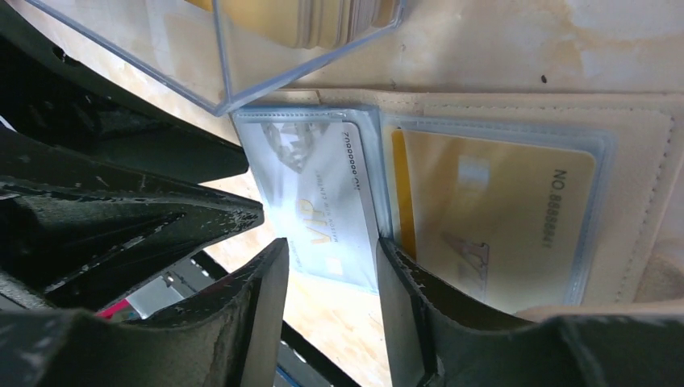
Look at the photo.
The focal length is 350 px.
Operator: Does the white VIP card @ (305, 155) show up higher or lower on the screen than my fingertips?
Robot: higher
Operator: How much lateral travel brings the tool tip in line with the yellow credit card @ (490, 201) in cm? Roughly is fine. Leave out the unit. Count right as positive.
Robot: 5
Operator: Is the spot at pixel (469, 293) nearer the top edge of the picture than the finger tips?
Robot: no
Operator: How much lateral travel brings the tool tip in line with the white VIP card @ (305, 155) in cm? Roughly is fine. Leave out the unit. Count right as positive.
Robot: -1
